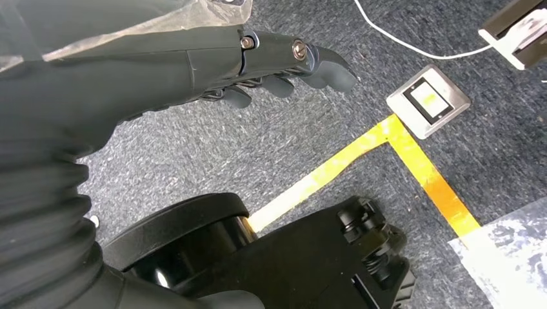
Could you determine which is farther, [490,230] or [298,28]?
[298,28]

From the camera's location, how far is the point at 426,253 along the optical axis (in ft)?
1.848

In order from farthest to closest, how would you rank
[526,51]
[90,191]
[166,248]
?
1. [90,191]
2. [526,51]
3. [166,248]

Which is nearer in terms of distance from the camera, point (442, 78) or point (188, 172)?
point (442, 78)

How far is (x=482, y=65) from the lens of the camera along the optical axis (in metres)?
0.540

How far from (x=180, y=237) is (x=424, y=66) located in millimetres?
608

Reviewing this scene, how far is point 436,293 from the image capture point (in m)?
0.553

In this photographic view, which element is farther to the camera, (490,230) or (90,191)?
(90,191)

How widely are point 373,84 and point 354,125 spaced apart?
0.100 m

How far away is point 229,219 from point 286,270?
45 millimetres

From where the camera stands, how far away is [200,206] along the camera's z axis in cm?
16.1

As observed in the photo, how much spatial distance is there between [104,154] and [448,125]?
1.054m

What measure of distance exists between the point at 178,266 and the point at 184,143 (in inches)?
29.07

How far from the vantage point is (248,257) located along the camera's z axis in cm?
15.5

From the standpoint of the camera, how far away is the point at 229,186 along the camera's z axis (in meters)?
0.771

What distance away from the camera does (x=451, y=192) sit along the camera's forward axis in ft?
1.803

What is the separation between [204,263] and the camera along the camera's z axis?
0.148 m

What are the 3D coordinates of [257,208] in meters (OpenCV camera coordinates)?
(-0.044, 0.147, 0.731)

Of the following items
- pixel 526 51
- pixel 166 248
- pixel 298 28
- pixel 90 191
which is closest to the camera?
pixel 166 248

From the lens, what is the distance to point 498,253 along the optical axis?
0.515 meters

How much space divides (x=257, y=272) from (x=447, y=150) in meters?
0.543

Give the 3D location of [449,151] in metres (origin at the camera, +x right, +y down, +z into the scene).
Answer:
(0.351, -0.002, 0.554)

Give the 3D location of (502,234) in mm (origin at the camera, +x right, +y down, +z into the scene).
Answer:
(425, 153, 514)
